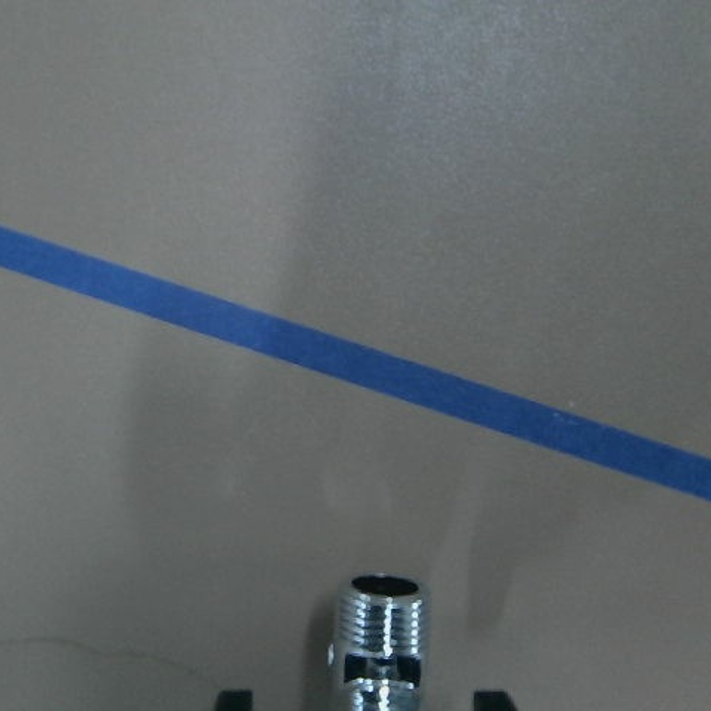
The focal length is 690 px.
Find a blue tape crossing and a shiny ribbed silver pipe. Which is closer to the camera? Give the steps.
Blue tape crossing: at (350, 362), depth ~ 17.2 cm
Shiny ribbed silver pipe: at (379, 645), depth ~ 14.1 cm
Comparison: 14.1 < 17.2
Answer: shiny ribbed silver pipe
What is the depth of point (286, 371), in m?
0.173
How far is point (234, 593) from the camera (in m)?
0.176
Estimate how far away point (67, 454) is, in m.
0.176
